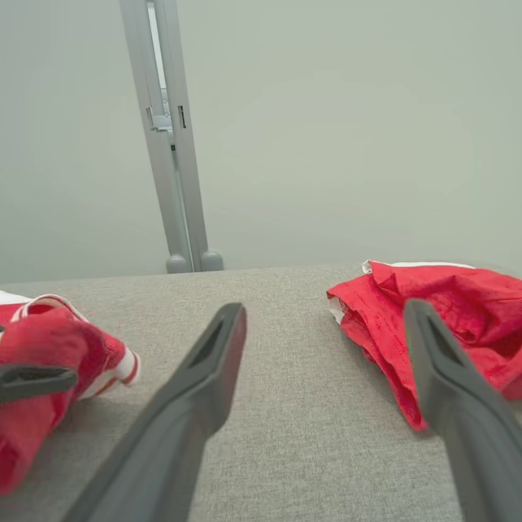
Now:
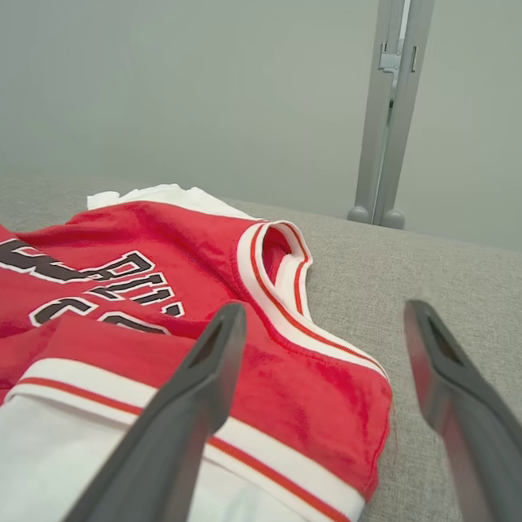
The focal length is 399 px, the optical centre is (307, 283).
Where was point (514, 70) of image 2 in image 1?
[269, 114]
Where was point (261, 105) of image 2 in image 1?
[44, 180]
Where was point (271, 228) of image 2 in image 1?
[39, 307]
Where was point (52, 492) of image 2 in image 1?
out of view
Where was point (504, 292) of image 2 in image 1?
[271, 305]
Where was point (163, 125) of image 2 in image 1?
out of view
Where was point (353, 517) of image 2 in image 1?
out of view
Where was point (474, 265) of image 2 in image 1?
[250, 288]
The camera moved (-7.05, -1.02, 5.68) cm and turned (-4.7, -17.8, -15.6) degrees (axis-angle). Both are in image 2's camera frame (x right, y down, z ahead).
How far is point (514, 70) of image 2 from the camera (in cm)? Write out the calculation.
Same point in image 1: (269, 114)
Lens distortion: too large to triangulate
Estimated depth ≈ 53.7 cm
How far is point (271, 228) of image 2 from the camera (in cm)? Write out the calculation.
Same point in image 1: (39, 307)
Lens distortion: small
Corrected for the turn = (39, 307) rotated by (4.7, 17.8, 15.6) degrees = (197, 225)
Disparity in x = 197 − 271 = -74 px
Pixels from centre = 197 − 307 = -110 px
Depth = (focal length × move right − pixels from centre × move ahead) / disparity = (399 × (-7.05) − (-110) × 5.68) / (-74) = (-2812.95 − (-624.8)) / (-74) = -2188.15 / (-74) = 29.6 cm
